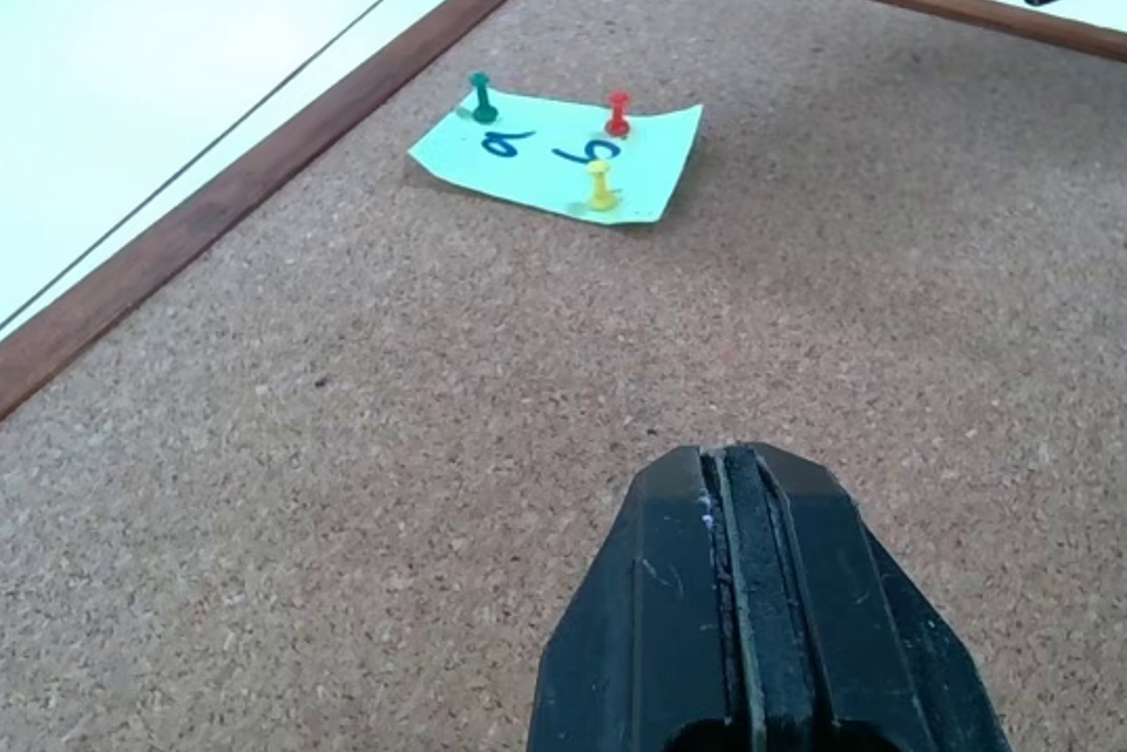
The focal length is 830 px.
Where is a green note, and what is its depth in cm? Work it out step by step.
Position in the image: (528, 156)
Endpoints: (416, 145), (683, 167)
Span in pixels = √((683 − 416)² + (167 − 145)²) = 268 px
Physical span ≈ 8.0 cm
Distance from the camera = focal length × physical span / span in pixels = 830 × 8.0 / 268 = 24.8 cm
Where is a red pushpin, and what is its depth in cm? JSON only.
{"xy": [616, 128], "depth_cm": 25.7}
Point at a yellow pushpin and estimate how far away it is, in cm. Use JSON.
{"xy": [602, 197], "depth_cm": 23.5}
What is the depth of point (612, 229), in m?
0.231
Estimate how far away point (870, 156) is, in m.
0.256
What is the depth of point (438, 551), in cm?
16.8
